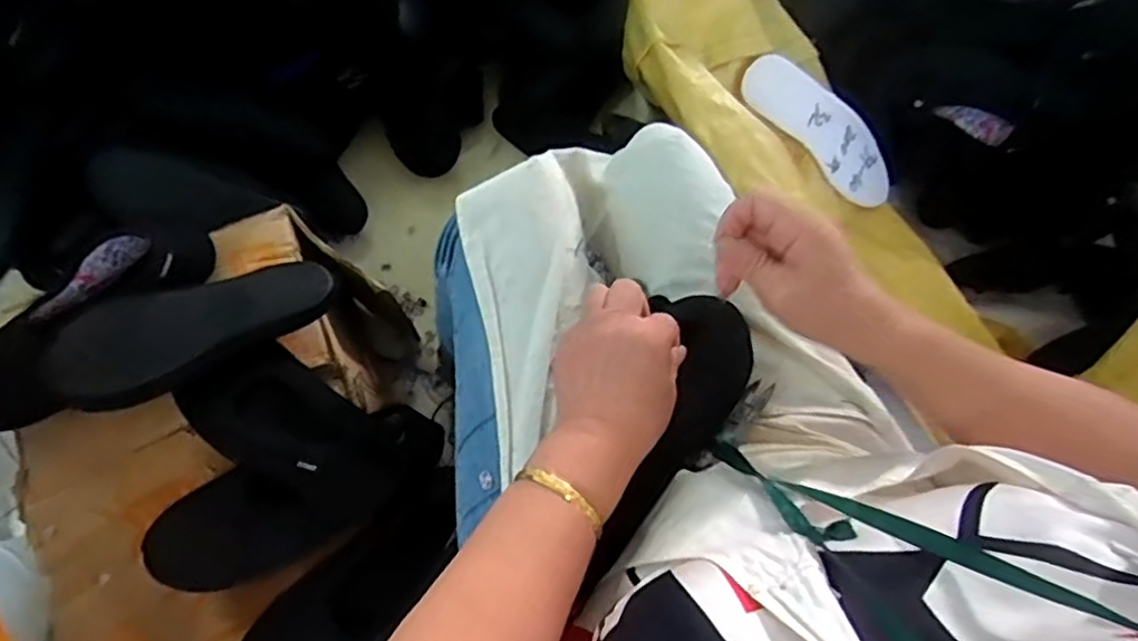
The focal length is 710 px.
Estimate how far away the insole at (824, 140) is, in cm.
99.2
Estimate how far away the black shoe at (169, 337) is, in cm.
64.4
